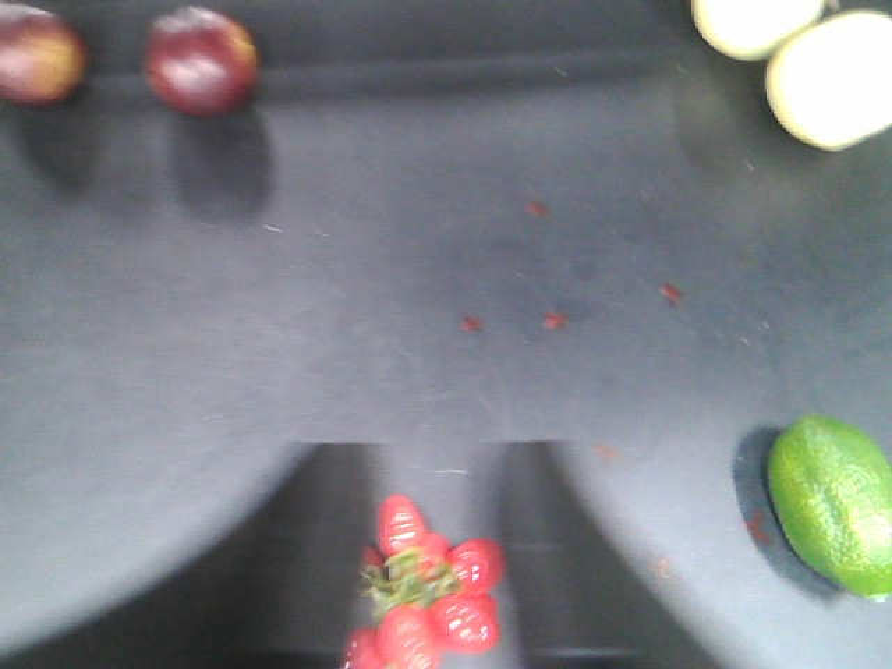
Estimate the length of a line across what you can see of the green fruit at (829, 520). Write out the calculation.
True size ≈ 7.3 cm
Edge pixels: (829, 418), (829, 579)
Apparent size = 579 - 418 = 161 px
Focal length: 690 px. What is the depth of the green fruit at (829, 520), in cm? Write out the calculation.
Distance = focal length · true size / apparent size = 690 · 7.3 / 161 = 31.3 cm
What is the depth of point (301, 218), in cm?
41.9
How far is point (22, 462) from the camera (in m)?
0.343
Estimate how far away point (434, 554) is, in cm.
29.3
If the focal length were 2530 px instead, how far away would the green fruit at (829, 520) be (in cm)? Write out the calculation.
Distance = focal length · true size / apparent size = 2530 · 7.3 / 161 = 114.7 cm
